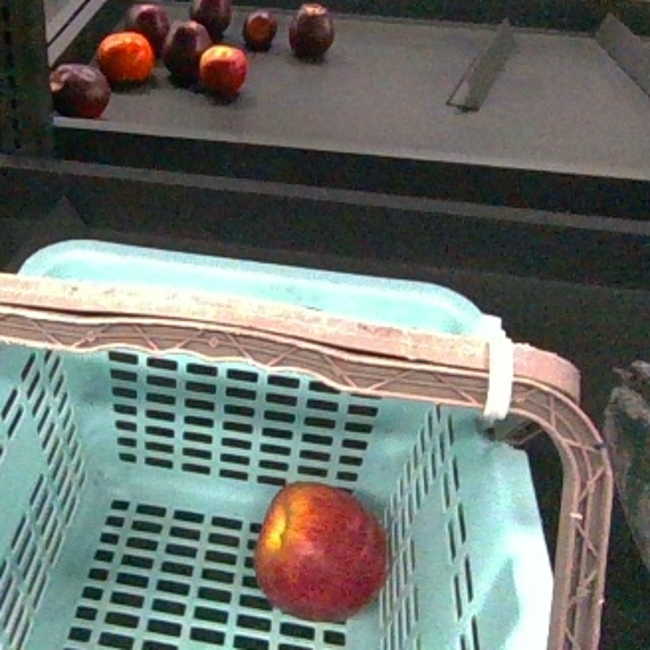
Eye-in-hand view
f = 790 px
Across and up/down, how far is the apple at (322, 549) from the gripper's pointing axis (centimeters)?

right 6.0 centimetres and down 35.3 centimetres

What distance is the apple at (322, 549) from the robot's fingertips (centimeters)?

43.2 centimetres

